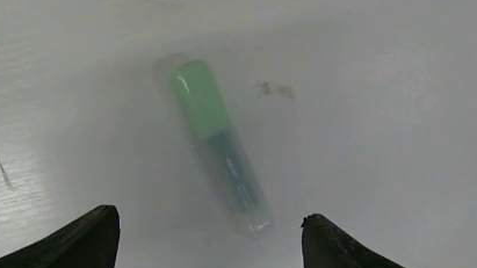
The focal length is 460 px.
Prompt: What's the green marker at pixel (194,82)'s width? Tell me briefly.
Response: The green marker at pixel (194,82) is approximately 27 millimetres in width.

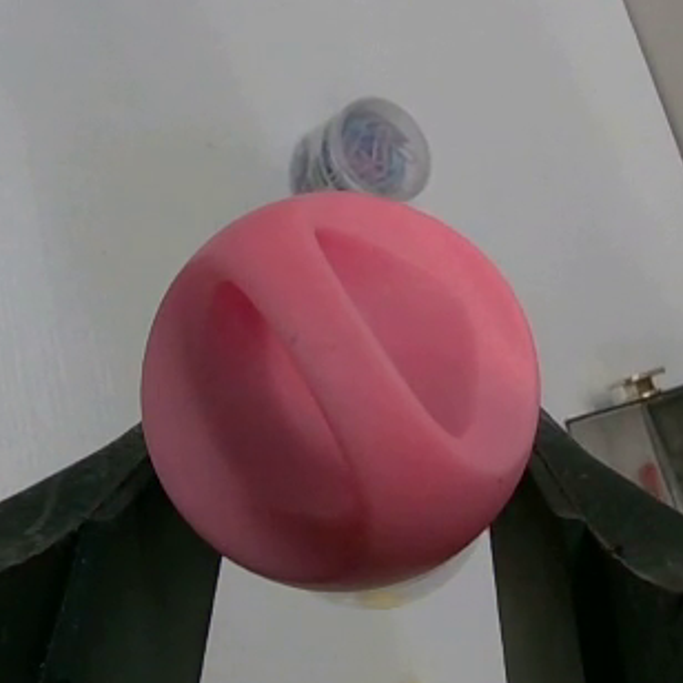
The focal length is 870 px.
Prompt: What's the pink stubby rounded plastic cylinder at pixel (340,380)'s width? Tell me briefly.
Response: The pink stubby rounded plastic cylinder at pixel (340,380) is approximately 40 millimetres in width.

